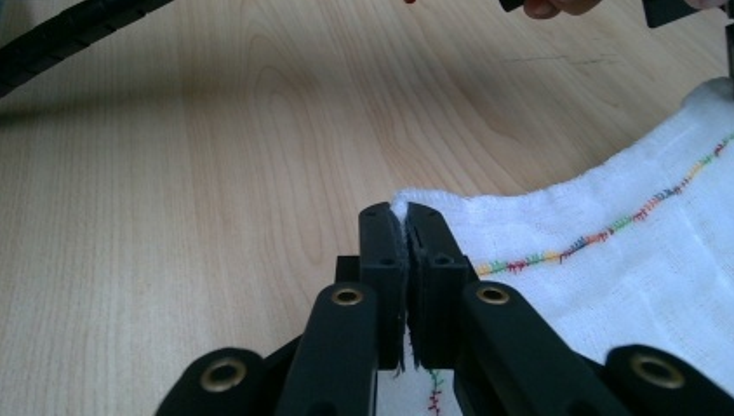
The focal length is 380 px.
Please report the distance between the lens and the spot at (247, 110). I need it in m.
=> 0.195 metres.
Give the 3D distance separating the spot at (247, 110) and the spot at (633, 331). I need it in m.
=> 0.209 metres.
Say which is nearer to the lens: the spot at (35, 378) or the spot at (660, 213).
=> The spot at (35, 378).
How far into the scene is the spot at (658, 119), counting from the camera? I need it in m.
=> 0.258 metres.
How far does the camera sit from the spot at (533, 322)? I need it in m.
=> 0.063 metres.
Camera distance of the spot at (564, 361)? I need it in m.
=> 0.054 metres.
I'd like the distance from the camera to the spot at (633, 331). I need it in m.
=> 0.164 metres.
